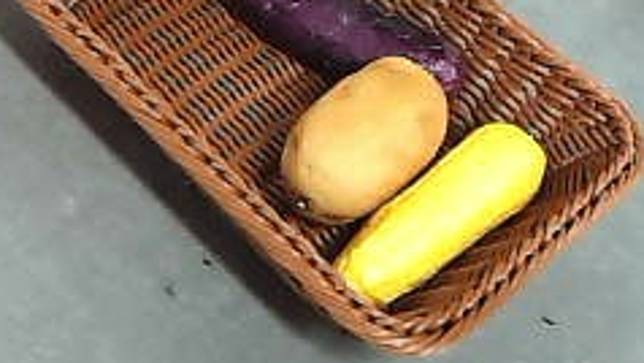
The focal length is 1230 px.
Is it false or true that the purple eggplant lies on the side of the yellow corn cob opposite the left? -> false
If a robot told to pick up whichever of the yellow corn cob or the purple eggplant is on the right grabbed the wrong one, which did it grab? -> the purple eggplant
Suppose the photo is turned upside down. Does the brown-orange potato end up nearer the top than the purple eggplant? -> yes
